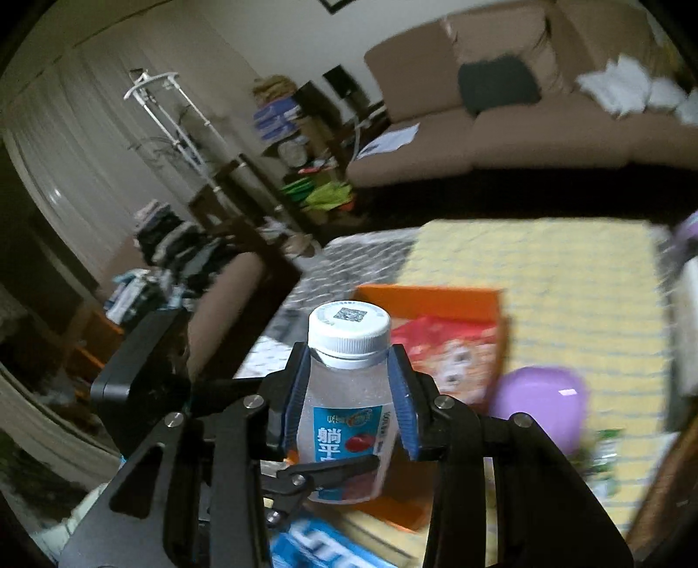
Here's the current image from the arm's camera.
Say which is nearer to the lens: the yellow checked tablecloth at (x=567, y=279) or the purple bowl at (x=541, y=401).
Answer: The purple bowl
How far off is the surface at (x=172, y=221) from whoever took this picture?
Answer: 48.4 in
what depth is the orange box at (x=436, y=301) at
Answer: 15.0 in
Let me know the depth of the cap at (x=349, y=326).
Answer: 5.0 in
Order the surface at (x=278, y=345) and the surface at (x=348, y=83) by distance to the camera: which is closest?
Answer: The surface at (x=278, y=345)
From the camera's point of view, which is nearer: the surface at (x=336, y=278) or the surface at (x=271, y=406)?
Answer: The surface at (x=271, y=406)
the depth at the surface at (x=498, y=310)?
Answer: 12.9 in
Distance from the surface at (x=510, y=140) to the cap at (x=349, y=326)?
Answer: 38.2 in
